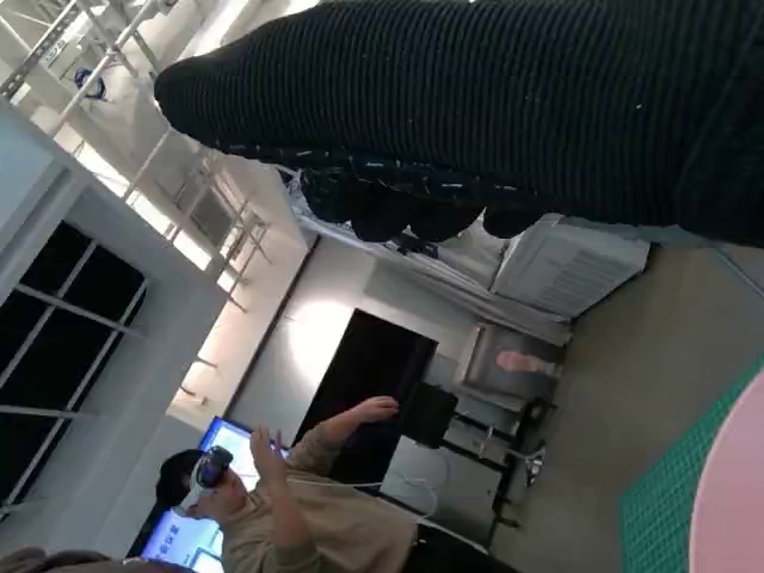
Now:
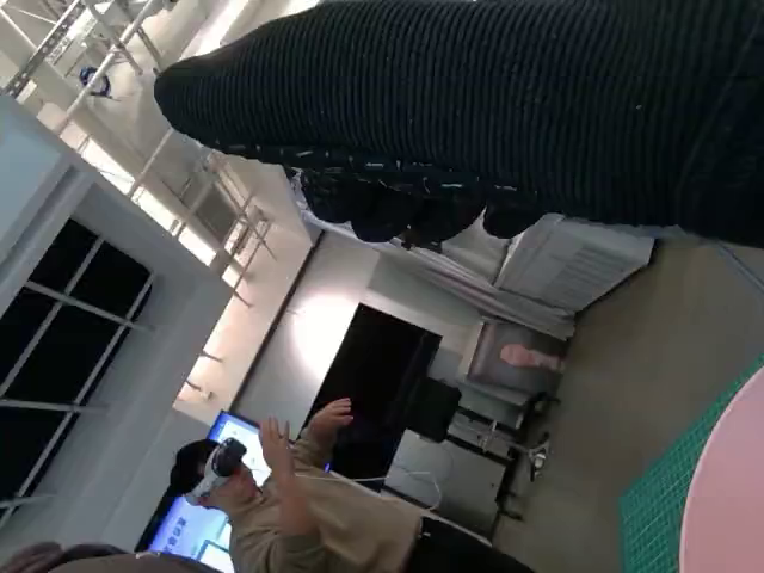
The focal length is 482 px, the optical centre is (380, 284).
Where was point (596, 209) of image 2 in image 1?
on the gripper
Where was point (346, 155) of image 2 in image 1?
on the gripper
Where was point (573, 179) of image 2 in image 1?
on the gripper
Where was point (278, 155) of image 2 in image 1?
on the gripper
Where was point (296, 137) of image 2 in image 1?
on the gripper
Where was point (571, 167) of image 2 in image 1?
on the gripper
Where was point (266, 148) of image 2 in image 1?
on the gripper
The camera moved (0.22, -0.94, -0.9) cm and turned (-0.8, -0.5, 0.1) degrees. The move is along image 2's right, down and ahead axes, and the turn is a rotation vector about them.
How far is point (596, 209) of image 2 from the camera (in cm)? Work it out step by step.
In image 1: it moves with the camera, so can't triangulate
Depth by eye ≈ 6.5 cm
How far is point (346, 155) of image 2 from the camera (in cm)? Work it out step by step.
In image 1: it moves with the camera, so can't triangulate
Depth by eye ≈ 7.8 cm
